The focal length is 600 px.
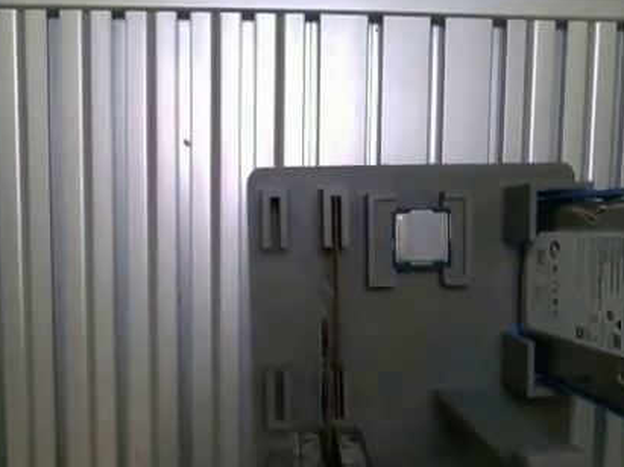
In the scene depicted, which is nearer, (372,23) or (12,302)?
(12,302)

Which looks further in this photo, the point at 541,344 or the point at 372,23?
the point at 372,23

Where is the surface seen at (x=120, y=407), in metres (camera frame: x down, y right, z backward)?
(0.111, -0.122, -0.369)

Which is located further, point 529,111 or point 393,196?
point 529,111

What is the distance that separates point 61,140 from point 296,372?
0.668ft

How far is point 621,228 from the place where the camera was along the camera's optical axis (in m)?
0.282

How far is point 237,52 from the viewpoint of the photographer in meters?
0.374

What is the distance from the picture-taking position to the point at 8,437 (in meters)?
0.361

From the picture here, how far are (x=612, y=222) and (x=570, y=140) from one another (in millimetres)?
119

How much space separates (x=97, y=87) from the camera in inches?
14.42

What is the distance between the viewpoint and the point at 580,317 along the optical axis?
0.311 meters

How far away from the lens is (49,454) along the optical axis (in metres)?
0.364

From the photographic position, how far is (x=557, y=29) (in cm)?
39.7

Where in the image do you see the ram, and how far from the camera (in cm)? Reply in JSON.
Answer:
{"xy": [330, 343], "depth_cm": 37.1}

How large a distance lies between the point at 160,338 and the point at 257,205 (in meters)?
0.104

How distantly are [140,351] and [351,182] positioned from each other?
0.168 m

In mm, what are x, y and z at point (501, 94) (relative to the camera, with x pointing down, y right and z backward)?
(-86, 118, -388)

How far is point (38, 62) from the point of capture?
362mm
